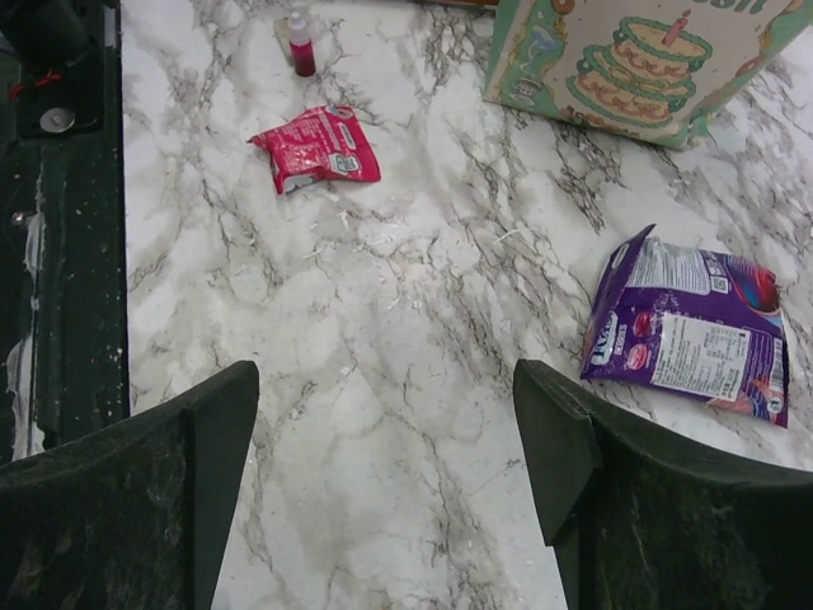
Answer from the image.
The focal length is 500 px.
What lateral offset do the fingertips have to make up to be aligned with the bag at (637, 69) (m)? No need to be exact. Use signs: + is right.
+0.18
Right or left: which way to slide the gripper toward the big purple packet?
right
